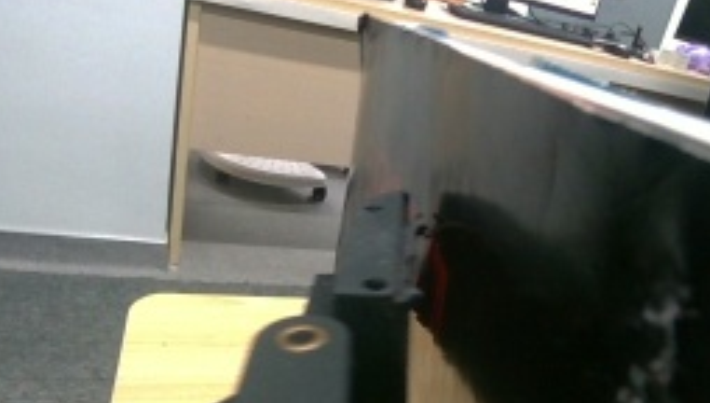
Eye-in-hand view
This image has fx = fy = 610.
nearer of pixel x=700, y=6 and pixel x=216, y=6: Pixel x=216, y=6.
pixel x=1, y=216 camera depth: 1.5 m.
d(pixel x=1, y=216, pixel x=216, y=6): 0.7 m.
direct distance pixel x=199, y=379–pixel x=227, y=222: 1.5 m.
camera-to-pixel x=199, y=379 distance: 0.4 m.
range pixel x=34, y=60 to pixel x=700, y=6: 2.0 m.
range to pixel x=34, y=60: 1.4 m.
